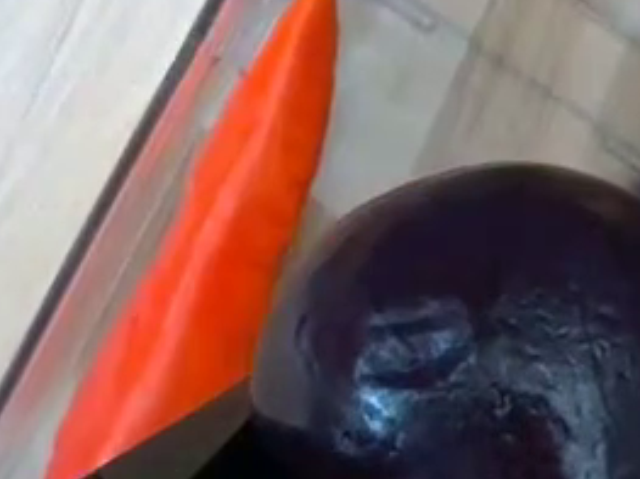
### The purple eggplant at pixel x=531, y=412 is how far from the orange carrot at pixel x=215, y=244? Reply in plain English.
The real-world distance between the orange carrot at pixel x=215, y=244 and the purple eggplant at pixel x=531, y=412 is approximately 0.133 m.

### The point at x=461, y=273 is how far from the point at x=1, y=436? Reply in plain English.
The real-world distance between the point at x=1, y=436 and the point at x=461, y=273 is approximately 0.170 m.

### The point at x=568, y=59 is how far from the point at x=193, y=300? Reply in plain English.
The real-world distance between the point at x=193, y=300 and the point at x=568, y=59 is approximately 0.132 m.

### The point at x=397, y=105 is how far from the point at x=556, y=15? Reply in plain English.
The real-world distance between the point at x=556, y=15 and the point at x=397, y=105 is approximately 0.057 m.

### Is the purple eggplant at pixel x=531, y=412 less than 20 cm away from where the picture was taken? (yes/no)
Yes.

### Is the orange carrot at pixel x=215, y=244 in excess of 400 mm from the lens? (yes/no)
No.

